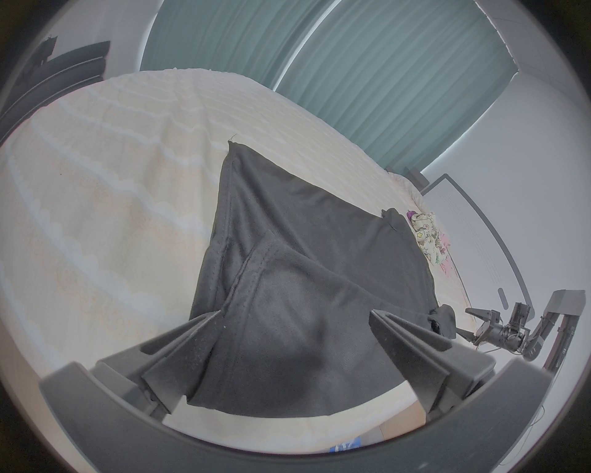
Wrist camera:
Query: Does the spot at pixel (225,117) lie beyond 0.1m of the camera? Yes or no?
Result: yes
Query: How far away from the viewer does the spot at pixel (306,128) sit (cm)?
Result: About 57.4cm.
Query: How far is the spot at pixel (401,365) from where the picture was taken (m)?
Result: The depth is 0.052m.
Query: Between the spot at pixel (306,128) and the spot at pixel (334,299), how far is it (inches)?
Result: Roughly 25.6in in a straight line.
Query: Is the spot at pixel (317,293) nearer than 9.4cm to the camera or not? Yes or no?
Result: no
